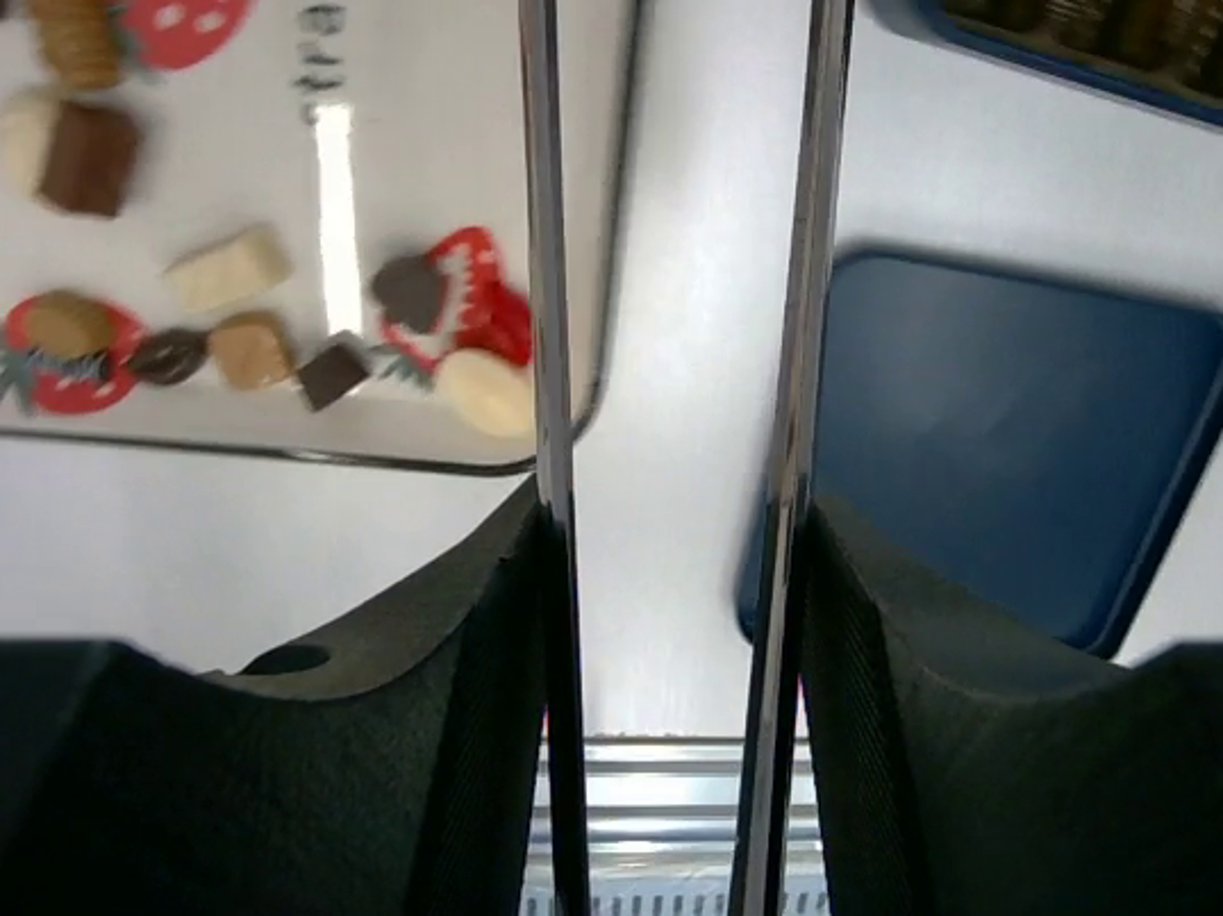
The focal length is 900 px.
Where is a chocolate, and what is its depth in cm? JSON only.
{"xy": [96, 142], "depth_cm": 27.9}
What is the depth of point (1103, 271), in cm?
34.7
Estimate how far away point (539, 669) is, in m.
0.112
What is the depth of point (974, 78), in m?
0.314
